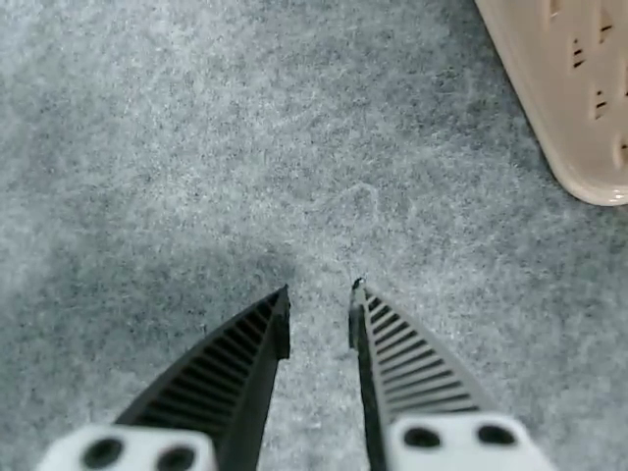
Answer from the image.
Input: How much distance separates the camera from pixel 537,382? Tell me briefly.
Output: Around 0.146 meters.
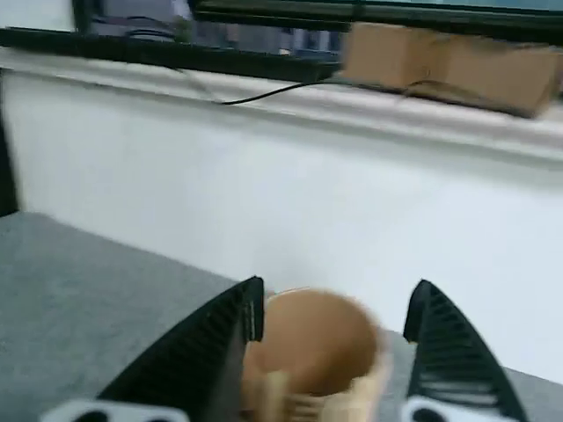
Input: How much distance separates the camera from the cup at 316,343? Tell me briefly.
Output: Around 0.252 meters.
